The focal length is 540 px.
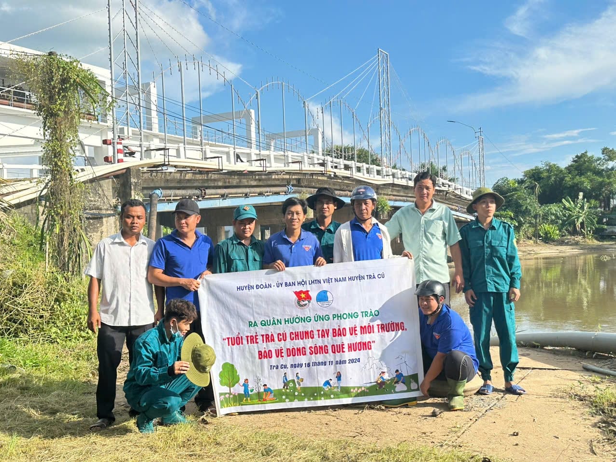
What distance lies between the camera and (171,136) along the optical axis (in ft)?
112

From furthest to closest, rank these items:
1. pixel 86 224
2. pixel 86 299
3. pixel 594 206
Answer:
pixel 594 206
pixel 86 224
pixel 86 299

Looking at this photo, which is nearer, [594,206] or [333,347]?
[333,347]

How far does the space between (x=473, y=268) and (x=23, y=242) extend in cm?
662

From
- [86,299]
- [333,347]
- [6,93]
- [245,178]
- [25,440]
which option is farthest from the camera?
[6,93]

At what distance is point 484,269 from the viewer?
491cm

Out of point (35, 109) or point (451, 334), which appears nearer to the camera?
point (451, 334)

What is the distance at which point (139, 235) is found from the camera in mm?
4464

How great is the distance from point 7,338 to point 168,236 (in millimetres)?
3666

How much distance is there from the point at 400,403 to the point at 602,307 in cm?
1328

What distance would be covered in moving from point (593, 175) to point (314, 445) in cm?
6035

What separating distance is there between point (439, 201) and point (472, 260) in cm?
2437

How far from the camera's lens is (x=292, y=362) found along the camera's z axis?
4.60 meters

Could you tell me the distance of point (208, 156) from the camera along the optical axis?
2169cm

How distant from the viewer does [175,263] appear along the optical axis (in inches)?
173

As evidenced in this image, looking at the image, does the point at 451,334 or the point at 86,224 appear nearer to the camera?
the point at 451,334

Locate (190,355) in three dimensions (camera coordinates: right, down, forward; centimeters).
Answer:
(-82, 86, 377)

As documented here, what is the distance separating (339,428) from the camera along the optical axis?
404 centimetres

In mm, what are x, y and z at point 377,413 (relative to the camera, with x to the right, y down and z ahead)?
(558, 1463, 4371)

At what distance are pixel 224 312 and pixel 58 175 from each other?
15.8 feet

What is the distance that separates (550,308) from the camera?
15.8m

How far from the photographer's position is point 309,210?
18969mm

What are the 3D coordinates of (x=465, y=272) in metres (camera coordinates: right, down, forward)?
(1.46, 0.39, 5.06)
